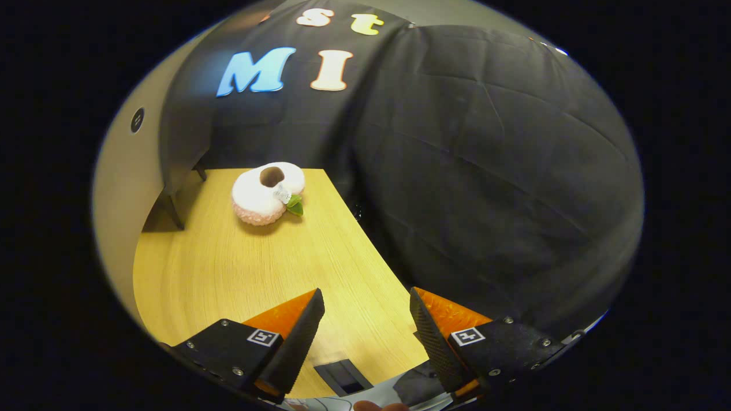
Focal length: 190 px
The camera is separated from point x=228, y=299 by 179mm.
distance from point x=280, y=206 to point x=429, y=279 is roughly 641mm
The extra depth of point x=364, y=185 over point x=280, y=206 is 528mm.
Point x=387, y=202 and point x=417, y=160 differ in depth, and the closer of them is point x=417, y=160.
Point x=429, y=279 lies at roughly 675mm from the camera.
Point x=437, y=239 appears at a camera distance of 649mm.
